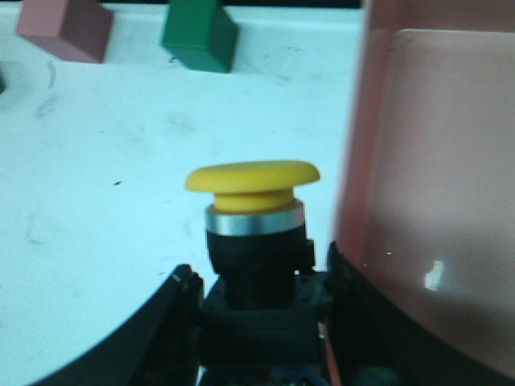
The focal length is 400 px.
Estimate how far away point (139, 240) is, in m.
0.382
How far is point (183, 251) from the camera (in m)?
0.366
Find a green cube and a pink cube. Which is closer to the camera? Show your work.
Green cube: pixel (201, 34), depth ~ 34.1 cm
Pink cube: pixel (70, 28), depth ~ 38.8 cm
Depths: 34.1 < 38.8
Closer to the camera: green cube
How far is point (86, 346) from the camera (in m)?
0.380
